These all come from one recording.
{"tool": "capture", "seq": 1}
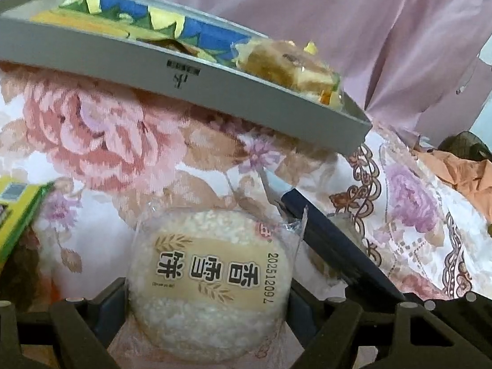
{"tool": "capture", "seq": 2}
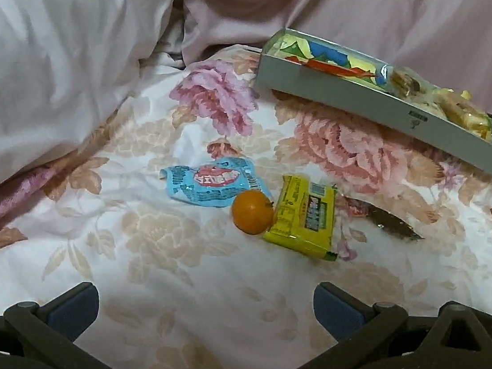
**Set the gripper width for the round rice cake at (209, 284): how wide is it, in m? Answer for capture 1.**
0.068

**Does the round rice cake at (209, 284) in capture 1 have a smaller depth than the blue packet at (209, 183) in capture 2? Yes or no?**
yes

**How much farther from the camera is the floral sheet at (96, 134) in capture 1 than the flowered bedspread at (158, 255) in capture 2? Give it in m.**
0.035

